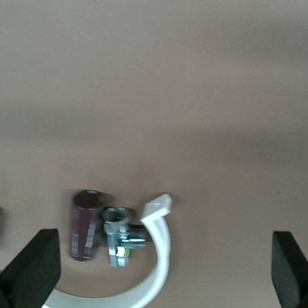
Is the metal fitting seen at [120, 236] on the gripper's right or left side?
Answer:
Left
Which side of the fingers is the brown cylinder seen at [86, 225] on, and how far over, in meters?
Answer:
Left by 0.082 m
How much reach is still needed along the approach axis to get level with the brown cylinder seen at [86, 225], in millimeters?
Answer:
156 mm
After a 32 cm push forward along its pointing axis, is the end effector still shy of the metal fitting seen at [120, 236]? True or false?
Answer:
False
